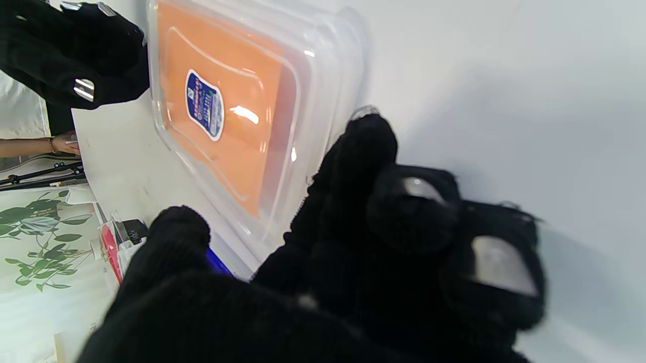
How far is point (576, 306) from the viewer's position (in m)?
0.08

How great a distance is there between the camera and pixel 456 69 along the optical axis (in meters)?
0.09

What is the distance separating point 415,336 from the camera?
6.1 centimetres

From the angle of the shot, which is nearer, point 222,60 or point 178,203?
point 222,60

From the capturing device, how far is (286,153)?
15.8 cm

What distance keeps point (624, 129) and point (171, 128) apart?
309 millimetres

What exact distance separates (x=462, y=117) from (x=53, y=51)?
0.28 meters

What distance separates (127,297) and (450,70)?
11.5 centimetres

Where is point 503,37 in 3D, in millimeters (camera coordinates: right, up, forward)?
(55, 43, 83)

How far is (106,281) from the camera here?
2.442 feet

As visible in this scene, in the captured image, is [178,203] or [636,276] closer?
[636,276]

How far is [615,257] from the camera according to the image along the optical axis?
7.6cm

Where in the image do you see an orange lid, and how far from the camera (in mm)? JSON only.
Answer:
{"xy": [222, 126], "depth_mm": 189}

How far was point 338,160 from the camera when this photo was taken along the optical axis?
0.08 meters

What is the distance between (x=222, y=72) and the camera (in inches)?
6.81

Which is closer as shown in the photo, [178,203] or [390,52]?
[390,52]

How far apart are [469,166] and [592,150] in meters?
0.03

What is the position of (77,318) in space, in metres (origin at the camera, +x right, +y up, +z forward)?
(-0.591, -0.336, 0.653)
